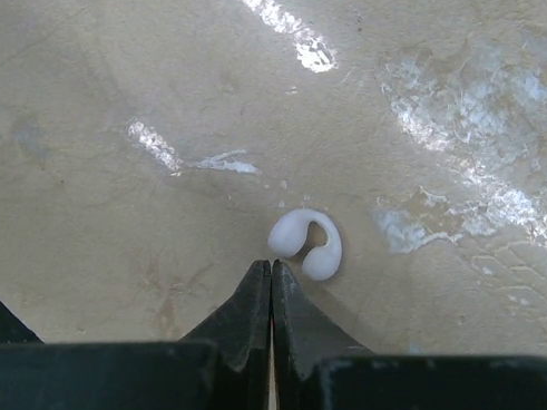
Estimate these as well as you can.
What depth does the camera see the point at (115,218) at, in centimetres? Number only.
18.5
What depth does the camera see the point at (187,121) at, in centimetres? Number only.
17.6
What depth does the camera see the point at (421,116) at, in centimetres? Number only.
15.7
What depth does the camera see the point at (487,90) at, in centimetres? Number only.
15.2
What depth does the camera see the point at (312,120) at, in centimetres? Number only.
16.5
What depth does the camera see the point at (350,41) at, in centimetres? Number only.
16.1
